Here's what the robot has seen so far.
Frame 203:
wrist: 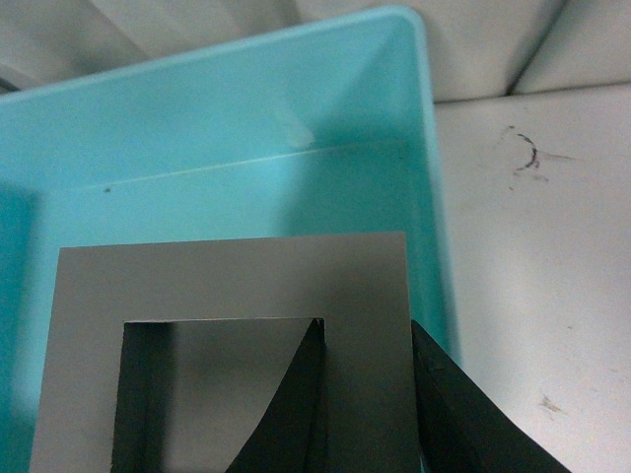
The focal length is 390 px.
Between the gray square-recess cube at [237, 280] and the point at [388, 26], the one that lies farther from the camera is the point at [388, 26].
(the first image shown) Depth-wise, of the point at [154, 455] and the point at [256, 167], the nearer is the point at [154, 455].
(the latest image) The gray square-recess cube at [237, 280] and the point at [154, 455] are 5.1 centimetres apart.
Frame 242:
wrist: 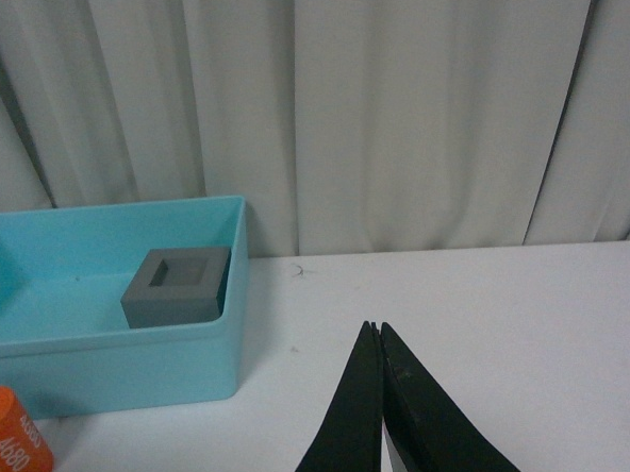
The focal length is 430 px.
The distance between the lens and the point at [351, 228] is 57.5 centimetres.
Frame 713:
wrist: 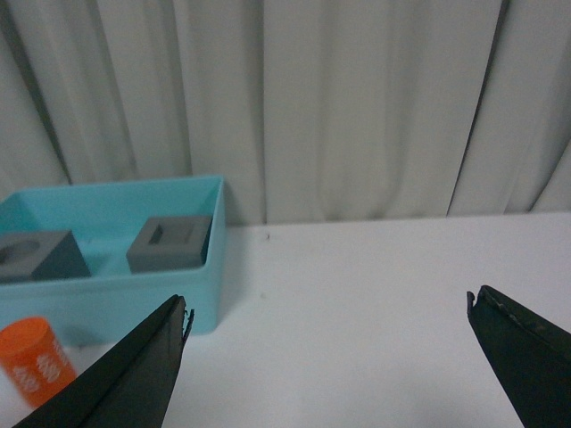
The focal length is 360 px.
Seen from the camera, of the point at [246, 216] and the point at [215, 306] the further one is the point at [246, 216].
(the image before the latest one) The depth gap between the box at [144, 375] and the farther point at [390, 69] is 10.2 centimetres.
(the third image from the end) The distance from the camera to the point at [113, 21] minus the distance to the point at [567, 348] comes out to -3.6 centimetres.
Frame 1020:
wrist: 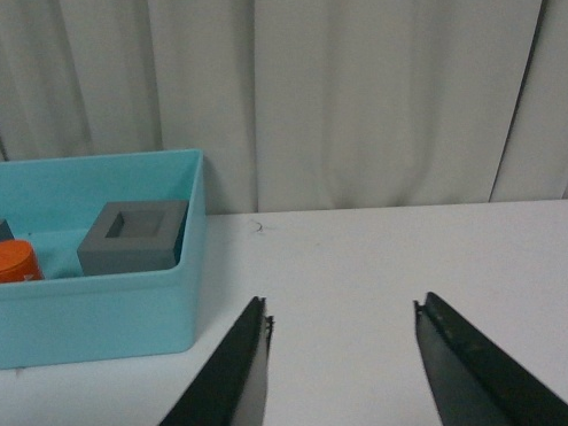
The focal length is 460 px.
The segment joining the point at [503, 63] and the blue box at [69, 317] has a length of 51.0 centimetres.
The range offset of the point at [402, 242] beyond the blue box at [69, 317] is 18.5 centimetres.
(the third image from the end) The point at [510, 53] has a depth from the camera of 44.5 centimetres.
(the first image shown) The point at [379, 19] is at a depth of 15.8 centimetres.
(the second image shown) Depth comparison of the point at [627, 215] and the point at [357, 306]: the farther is the point at [627, 215].
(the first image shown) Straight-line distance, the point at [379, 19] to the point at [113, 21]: 11.8 centimetres.
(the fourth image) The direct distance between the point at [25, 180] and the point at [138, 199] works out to 13.5 centimetres.
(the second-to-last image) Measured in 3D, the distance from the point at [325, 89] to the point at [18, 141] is 45.6 centimetres.
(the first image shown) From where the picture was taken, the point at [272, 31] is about 18.2 centimetres away.
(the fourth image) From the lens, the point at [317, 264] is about 53.0 centimetres away.
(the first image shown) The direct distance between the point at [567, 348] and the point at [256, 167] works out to 21.8 centimetres.
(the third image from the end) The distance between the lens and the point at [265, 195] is 54.6 centimetres.
